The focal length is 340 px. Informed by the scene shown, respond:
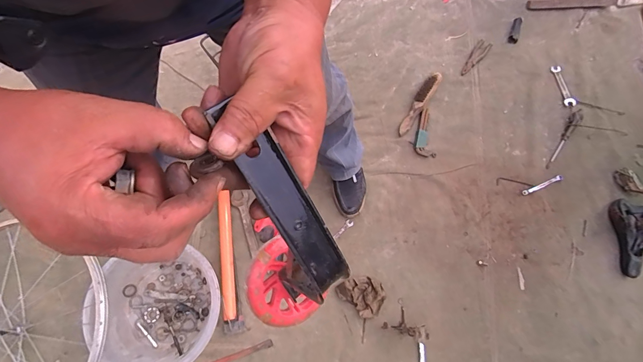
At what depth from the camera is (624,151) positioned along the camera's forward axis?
103.0 cm

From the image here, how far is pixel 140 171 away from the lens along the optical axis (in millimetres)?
209

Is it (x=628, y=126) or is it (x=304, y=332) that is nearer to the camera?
(x=304, y=332)

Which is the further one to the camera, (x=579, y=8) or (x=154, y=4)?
(x=579, y=8)

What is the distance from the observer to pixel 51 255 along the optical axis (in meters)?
0.987

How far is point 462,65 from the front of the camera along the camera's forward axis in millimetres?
1210

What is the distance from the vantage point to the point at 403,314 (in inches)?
37.91

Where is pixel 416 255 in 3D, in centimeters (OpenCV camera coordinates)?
(28.5, 22.1, 101.1)

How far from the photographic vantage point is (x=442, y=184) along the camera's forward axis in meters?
1.074

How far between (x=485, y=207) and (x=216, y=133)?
102.1 centimetres

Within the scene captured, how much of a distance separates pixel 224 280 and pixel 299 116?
0.857m

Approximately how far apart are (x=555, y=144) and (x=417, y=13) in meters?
0.679

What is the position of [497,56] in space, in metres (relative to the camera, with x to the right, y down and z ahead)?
(0.625, -0.443, 1.204)

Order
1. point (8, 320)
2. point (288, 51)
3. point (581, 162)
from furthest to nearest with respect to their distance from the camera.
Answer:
1. point (581, 162)
2. point (8, 320)
3. point (288, 51)

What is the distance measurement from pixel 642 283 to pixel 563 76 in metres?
0.677

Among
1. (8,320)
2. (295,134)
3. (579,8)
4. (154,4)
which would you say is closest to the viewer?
(295,134)

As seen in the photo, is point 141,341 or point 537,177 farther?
point 537,177

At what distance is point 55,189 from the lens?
155 millimetres

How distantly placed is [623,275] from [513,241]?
0.939ft

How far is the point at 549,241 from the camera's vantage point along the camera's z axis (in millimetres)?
979

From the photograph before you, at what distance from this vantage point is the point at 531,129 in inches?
43.98

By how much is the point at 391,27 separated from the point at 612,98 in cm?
77.7

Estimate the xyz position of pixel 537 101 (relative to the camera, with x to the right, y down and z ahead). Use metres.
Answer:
(0.721, -0.267, 1.132)
